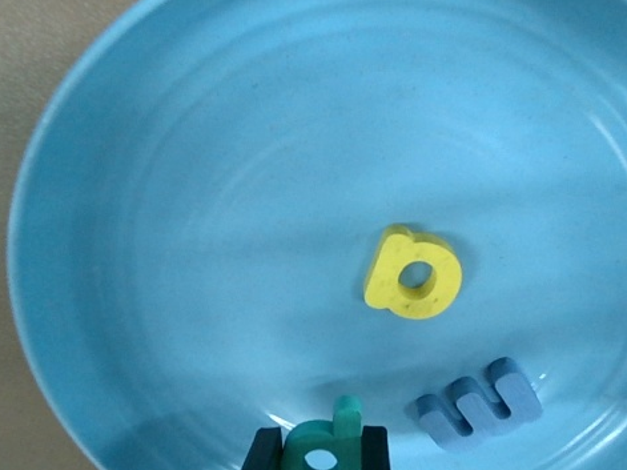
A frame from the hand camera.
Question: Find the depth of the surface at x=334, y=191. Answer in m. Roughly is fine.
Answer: around 0.14 m

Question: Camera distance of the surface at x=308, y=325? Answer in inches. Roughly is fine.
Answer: around 6 in

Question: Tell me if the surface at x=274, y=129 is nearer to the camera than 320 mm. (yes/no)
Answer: yes

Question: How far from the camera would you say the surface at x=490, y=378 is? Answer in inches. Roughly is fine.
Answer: around 6 in

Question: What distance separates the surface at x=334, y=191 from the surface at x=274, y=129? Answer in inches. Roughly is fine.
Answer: around 1 in

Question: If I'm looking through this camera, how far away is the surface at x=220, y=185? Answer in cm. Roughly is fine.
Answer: around 14 cm

